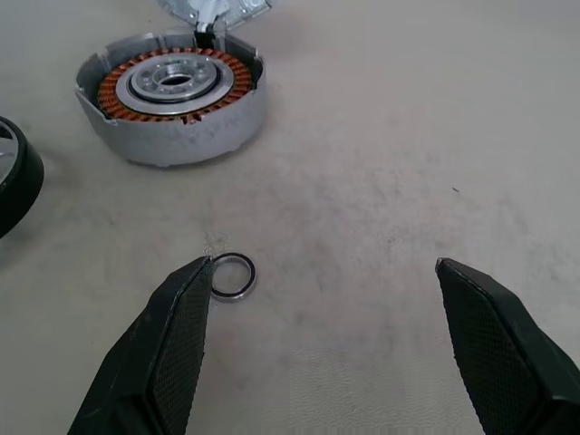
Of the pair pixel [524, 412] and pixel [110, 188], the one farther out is pixel [110, 188].
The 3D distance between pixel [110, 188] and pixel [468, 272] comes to 0.147 metres.
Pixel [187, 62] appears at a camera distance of 0.188 metres.
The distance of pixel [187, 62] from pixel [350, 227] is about 0.123 metres.
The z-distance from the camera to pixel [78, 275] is 0.130 metres.
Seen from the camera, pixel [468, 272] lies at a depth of 0.090 metres.
